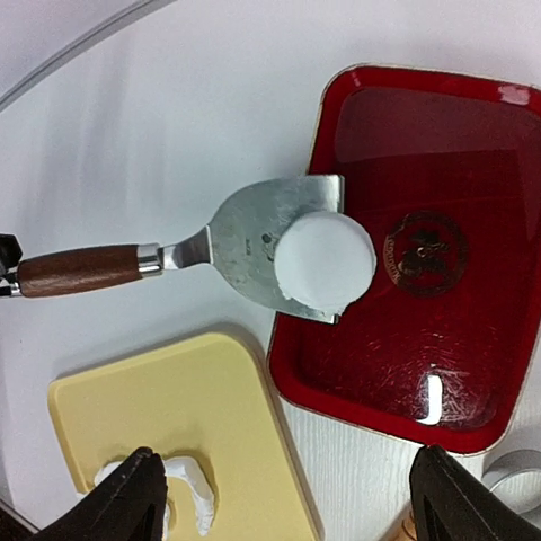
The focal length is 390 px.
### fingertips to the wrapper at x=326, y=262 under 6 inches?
yep

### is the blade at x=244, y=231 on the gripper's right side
nope

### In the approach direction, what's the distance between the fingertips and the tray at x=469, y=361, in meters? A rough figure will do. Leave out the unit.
0.12

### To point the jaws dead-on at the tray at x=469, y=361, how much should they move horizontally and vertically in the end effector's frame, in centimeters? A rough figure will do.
11 to the right and 7 down

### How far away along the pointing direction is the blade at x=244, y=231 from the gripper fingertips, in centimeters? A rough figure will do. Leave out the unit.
13

